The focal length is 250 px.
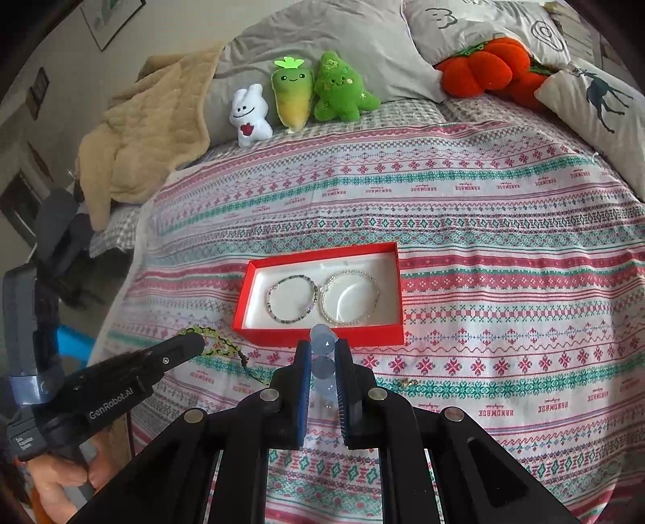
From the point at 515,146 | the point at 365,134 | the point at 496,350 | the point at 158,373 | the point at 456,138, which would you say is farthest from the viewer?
the point at 365,134

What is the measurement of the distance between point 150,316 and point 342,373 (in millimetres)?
416

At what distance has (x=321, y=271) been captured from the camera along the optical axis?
284mm

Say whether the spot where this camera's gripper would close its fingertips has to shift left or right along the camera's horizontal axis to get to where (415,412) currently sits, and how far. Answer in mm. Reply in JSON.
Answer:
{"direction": "right", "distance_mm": 30}

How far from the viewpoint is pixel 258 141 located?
0.594 metres

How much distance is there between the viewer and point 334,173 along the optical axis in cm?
39.3

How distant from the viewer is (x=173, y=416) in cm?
26.2

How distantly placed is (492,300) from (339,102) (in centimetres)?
54.4

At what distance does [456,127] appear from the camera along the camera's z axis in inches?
13.50

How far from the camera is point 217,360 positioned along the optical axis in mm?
298

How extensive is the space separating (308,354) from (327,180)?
0.352 metres

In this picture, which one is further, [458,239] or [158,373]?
[458,239]

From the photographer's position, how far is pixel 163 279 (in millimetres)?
419

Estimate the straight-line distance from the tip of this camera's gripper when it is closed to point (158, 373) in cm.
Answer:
11.3

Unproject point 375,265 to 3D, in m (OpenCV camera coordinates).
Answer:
(0.055, -0.020, 0.261)

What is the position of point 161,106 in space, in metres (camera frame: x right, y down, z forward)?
(-0.616, -0.674, 0.611)

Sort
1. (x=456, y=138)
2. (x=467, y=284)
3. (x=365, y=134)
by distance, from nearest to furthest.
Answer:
(x=467, y=284) → (x=456, y=138) → (x=365, y=134)

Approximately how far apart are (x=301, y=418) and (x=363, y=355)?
0.186m

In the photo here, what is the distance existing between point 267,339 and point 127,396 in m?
0.185

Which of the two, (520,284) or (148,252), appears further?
(148,252)

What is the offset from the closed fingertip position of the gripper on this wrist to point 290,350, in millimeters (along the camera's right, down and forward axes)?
(-40, 42, 157)

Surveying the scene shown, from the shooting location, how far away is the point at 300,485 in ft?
0.620

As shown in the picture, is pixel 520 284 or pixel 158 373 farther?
pixel 520 284

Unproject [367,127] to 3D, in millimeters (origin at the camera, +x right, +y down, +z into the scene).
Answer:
(96, -342, 464)

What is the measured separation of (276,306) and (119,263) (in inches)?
37.97

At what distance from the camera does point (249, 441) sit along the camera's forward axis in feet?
0.187

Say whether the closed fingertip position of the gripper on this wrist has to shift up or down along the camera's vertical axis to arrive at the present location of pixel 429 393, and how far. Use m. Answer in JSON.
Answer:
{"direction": "down", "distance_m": 0.071}
